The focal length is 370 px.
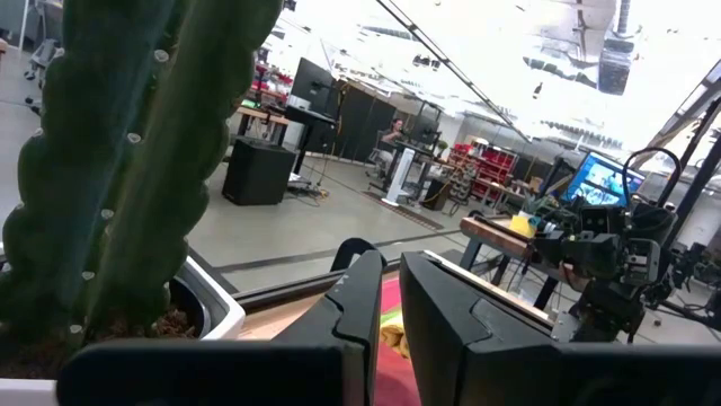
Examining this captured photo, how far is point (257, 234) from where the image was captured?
2.646 meters

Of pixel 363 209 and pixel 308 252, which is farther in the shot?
pixel 363 209

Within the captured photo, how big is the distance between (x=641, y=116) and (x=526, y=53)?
1412 mm

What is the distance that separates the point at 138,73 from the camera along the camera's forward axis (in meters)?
0.129

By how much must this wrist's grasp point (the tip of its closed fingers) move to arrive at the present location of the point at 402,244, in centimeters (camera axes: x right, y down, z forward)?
(36.8, 34.8, 342.2)

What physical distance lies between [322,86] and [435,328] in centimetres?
422.5

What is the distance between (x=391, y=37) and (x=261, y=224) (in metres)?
3.028

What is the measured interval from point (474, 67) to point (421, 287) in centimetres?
492.8

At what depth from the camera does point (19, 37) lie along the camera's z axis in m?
2.980

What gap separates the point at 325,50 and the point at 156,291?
4.916m

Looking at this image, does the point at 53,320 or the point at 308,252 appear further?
the point at 308,252

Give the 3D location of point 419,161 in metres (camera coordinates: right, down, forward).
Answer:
(0.743, -0.586, 4.841)

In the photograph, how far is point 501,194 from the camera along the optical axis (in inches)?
185.15

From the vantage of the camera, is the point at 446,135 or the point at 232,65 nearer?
the point at 232,65

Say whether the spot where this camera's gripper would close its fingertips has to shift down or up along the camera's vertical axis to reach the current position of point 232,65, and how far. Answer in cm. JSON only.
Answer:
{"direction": "up", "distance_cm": 7.6}

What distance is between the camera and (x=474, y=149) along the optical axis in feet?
15.515

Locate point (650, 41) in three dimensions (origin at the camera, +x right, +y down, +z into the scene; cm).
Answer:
(272.9, -156.7, 342.9)

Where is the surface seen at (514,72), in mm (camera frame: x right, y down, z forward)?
(1793, -1585, 4314)

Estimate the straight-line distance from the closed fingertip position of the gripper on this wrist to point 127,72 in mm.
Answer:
115

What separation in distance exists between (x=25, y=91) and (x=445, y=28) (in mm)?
4145

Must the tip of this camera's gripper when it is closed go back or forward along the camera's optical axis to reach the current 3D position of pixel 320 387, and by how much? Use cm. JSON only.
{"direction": "back", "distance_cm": 7.4}

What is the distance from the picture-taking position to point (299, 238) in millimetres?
2840

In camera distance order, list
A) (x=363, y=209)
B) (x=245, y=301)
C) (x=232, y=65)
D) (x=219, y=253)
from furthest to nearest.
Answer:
(x=363, y=209)
(x=219, y=253)
(x=245, y=301)
(x=232, y=65)

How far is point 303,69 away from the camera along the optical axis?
12.677ft

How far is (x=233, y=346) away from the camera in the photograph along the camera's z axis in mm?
35

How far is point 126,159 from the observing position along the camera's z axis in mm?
138

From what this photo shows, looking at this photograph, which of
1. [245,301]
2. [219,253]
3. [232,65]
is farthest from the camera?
[219,253]
